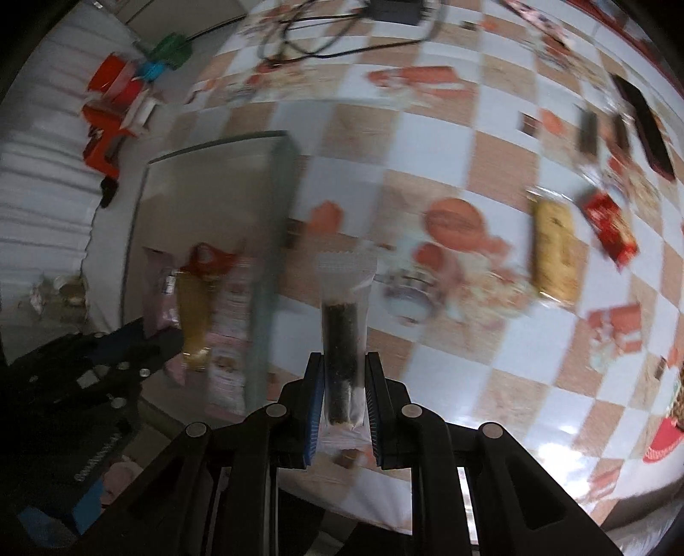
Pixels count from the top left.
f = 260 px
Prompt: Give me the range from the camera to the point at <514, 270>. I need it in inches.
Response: Approx. 7.4 in

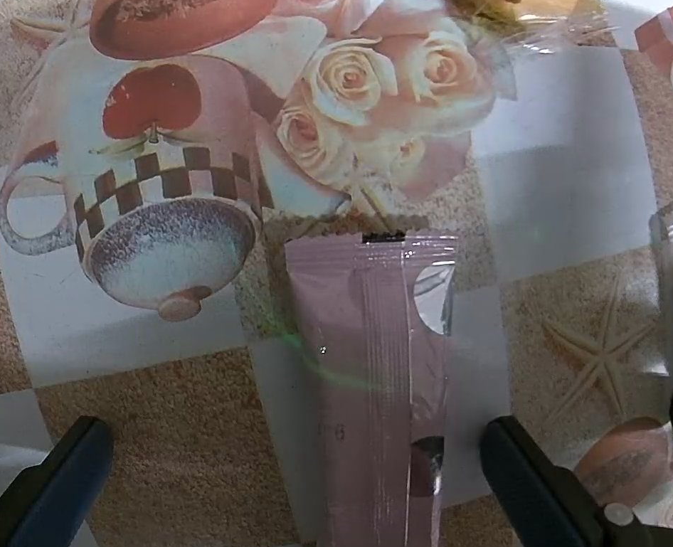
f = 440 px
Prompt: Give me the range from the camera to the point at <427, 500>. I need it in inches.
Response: Approx. 4.3 in

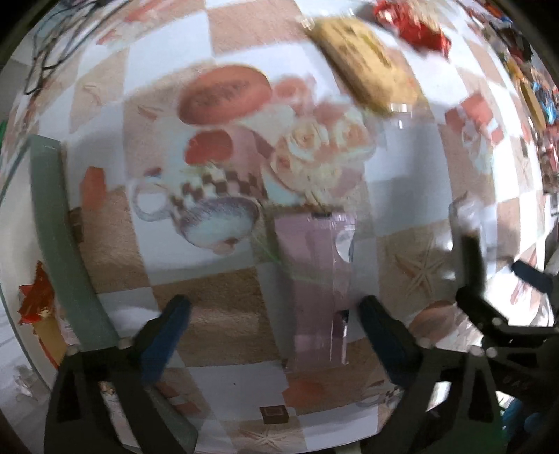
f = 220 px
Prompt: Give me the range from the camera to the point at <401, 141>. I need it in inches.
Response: Approx. 4.1 in

